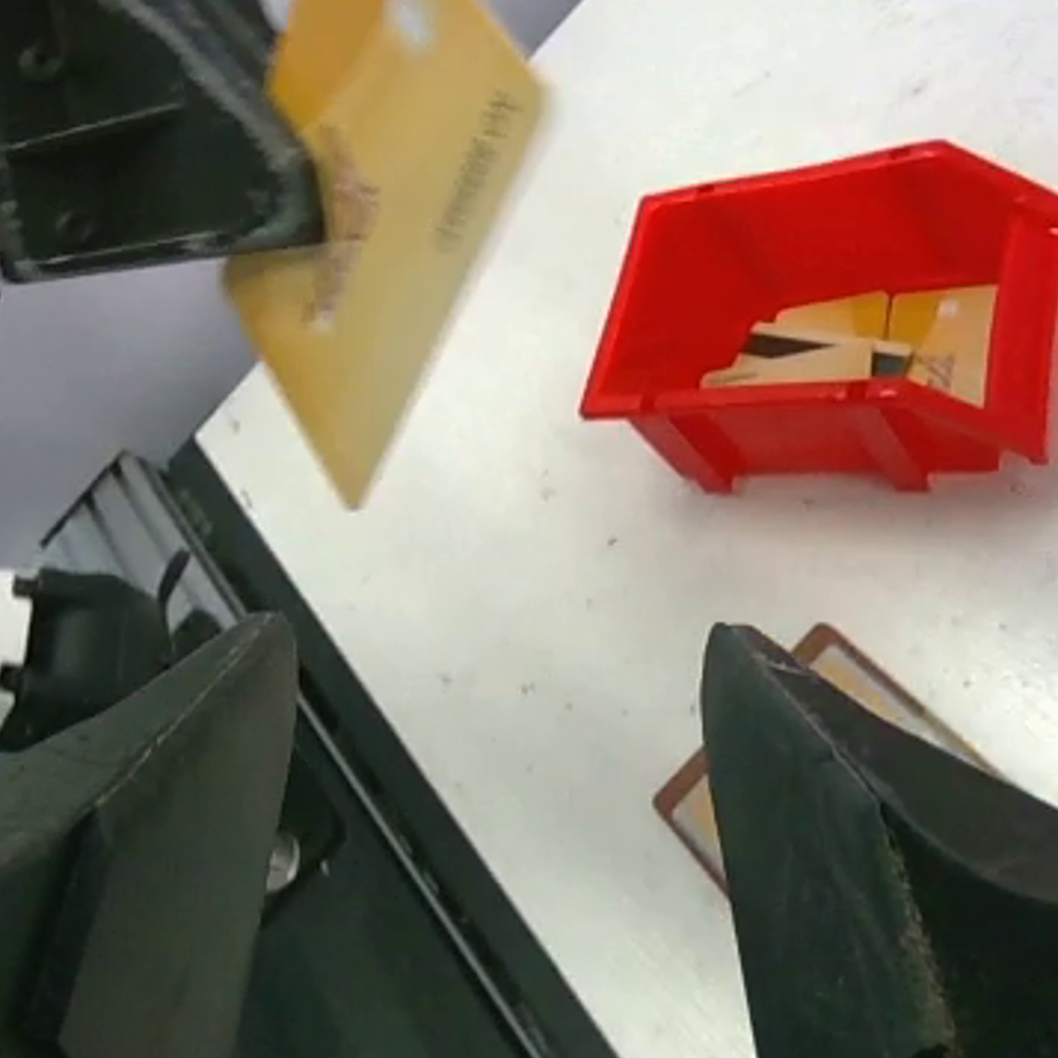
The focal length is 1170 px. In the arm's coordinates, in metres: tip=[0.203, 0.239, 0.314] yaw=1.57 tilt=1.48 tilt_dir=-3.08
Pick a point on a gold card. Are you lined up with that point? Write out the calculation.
Gold card: pixel (401, 87)
Going straight down, the gripper lands at: (1049, 1019)
Error right in the image ≈ 0.010 m (measured in the arm's xy plane; from this camera angle, the point appears left of the landing spot)
Error up in the image ≈ 0.063 m
Image right, in the arm's axes = (cos(yaw), sin(yaw)) = (cos(1.57), sin(1.57)) = (0.001, 1.000)
Image up, in the arm's axes = (-sin(yaw), cos(yaw)) = (-1.000, 0.001)
Move = error right * image right + error up * image up = 0.010 * (0.001, 1.000) + 0.063 * (-1.000, 0.001) = (-0.063, 0.010) m
Target = tip + move = (0.203, 0.239) + (-0.063, 0.010) = (0.140, 0.249) m
Distance to move = sqrt((-0.063)^2 + 0.010^2) = 0.064 m
Lined up (within 0.02 m)? 0.064 >= 0.02, so no
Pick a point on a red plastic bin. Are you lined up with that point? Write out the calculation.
Red plastic bin: pixel (923, 214)
Going straight down, the gripper lands at: (1049, 1019)
Error right in the image ≈ 0.033 m (measured in the arm's xy plane; from this camera angle, the point appears left of the landing spot)
Error up in the image ≈ 0.302 m
Image right, in the arm's axes = (cos(yaw), sin(yaw)) = (cos(1.57), sin(1.57)) = (0.001, 1.000)
Image up, in the arm's axes = (-sin(yaw), cos(yaw)) = (-1.000, 0.001)
Move = error right * image right + error up * image up = 0.033 * (0.001, 1.000) + 0.302 * (-1.000, 0.001) = (-0.302, 0.033) m
Target = tip + move = (0.203, 0.239) + (-0.302, 0.033) = (-0.099, 0.272) m
Distance to move = sqrt((-0.302)^2 + 0.033^2) = 0.304 m
Lined up (within 0.02 m)? 0.304 >= 0.02, so no
